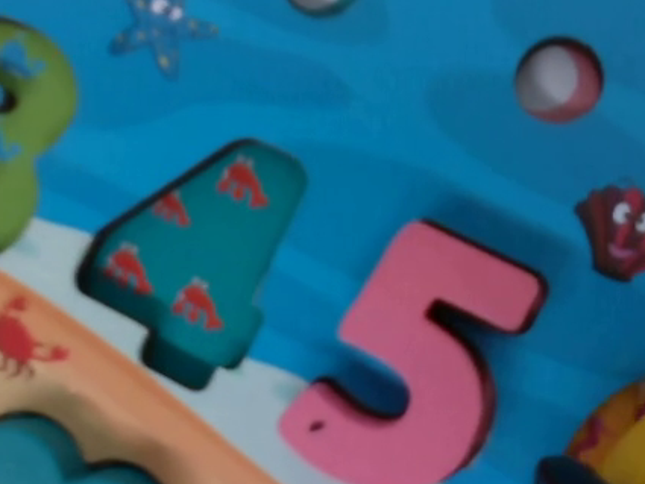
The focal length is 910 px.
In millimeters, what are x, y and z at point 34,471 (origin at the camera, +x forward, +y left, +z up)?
(149, 47, -37)

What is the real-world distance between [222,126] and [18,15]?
1.55 inches

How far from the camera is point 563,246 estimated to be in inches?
5.23

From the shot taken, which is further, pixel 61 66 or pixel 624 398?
pixel 61 66

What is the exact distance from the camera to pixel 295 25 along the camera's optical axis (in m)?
0.142

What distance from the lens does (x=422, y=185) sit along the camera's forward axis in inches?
5.41

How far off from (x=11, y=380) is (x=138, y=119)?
0.049 metres

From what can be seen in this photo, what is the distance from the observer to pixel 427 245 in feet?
0.433

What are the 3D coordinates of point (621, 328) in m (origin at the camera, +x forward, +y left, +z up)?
(0.131, -0.043, -0.012)

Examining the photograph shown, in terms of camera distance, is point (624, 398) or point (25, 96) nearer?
point (624, 398)

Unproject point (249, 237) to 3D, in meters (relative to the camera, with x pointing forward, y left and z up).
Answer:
(0.145, 0.012, 0.001)

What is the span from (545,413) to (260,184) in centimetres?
5.6

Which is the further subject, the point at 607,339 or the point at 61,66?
the point at 61,66

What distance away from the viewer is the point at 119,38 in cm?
14.9

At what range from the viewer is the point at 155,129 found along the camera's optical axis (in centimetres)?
14.8

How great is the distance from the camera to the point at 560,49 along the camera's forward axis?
135mm

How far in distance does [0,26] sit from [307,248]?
6.3 centimetres

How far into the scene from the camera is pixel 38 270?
15.3cm

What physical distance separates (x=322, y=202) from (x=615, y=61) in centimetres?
4.7

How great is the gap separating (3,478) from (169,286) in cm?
4.2

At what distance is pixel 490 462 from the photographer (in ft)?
0.445
